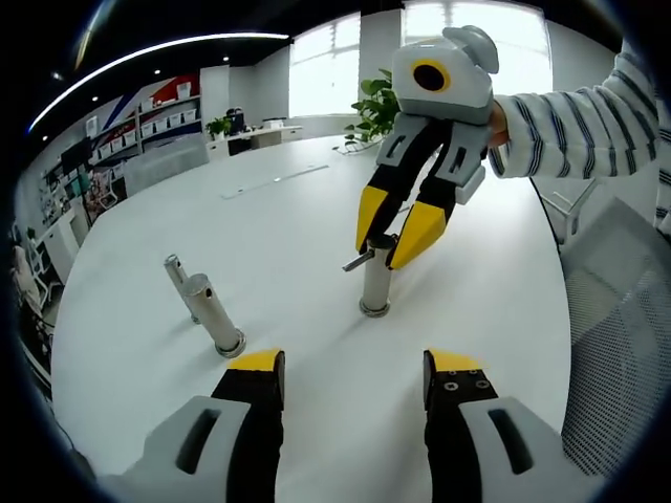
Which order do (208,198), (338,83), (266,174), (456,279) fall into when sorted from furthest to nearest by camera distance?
(338,83) > (266,174) > (208,198) > (456,279)

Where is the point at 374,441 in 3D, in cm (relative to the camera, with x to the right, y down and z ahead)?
(1.4, 10.6, 9.4)

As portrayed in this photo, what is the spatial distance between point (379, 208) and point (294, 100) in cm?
421.7

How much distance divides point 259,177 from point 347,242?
0.365 metres

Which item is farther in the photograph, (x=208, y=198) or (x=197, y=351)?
(x=208, y=198)

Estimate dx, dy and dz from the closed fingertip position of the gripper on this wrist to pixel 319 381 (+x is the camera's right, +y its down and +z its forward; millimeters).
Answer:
(-24, 23, 11)

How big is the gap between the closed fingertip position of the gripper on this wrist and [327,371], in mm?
31

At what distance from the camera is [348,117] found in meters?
2.685

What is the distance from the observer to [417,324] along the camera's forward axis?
0.166m

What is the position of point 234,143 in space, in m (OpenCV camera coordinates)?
(-1.810, -1.767, 2.797)

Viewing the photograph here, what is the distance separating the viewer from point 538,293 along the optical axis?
187mm

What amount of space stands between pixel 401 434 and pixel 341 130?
132.77 inches

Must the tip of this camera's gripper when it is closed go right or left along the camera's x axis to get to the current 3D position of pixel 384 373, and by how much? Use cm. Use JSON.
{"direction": "right", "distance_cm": 1.9}

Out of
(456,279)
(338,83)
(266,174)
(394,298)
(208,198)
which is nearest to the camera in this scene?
(394,298)

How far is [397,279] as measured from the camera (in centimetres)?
20.9

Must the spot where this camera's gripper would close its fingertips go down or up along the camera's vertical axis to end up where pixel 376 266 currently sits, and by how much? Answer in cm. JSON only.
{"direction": "up", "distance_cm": 5.2}

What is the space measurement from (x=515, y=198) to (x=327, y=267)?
1.817 ft

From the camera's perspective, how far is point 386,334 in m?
0.158

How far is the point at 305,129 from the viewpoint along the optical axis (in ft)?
10.561

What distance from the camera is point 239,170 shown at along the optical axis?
58.2 cm

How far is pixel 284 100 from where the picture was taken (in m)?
3.275

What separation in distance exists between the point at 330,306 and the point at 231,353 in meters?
0.090

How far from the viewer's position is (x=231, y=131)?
2.542 m

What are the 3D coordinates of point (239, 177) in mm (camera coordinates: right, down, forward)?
(-289, -206, 503)

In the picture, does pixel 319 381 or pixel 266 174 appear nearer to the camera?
pixel 319 381

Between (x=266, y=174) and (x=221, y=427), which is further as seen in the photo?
(x=266, y=174)

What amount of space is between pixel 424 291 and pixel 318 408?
13.5 cm
